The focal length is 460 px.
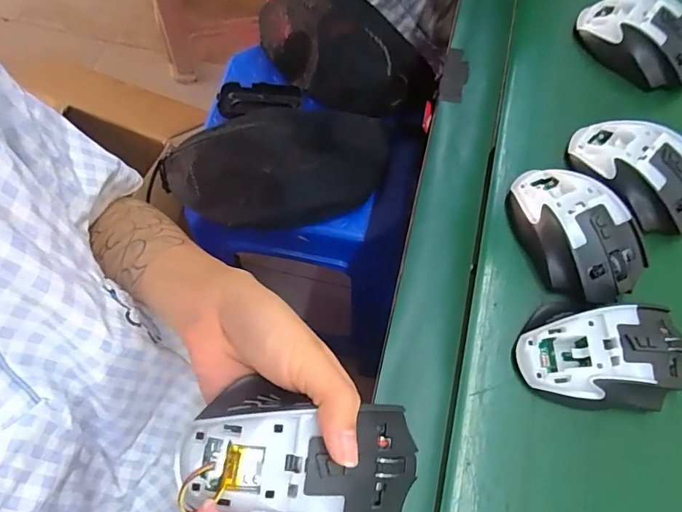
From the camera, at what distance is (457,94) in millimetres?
411

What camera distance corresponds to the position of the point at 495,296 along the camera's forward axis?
34.3 centimetres

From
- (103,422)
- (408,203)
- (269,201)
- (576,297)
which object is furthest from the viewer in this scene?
(408,203)

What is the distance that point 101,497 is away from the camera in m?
0.308

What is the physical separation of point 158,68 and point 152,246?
56.06 inches

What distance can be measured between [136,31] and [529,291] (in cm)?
168.2

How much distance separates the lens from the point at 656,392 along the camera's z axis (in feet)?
0.939

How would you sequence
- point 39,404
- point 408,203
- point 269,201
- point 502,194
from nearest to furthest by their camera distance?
1. point 39,404
2. point 502,194
3. point 269,201
4. point 408,203

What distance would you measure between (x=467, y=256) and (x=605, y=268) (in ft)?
0.321

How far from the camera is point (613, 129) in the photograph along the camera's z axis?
1.255 feet

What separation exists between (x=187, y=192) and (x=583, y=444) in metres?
0.504

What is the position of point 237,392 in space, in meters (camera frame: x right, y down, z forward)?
(-0.051, 0.067, 0.226)

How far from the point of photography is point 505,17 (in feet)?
1.417

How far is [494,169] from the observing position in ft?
1.284

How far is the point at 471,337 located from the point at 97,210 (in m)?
0.302

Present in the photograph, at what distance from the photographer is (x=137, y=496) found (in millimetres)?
359

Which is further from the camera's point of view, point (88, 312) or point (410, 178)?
point (410, 178)

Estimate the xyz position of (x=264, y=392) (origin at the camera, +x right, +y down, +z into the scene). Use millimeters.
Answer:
(-37, 67, 226)

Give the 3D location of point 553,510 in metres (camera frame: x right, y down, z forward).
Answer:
(0.140, 0.167, 0.288)

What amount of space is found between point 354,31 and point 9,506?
588 mm

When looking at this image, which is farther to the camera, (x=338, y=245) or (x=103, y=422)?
(x=338, y=245)

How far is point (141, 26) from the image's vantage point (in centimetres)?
162.4
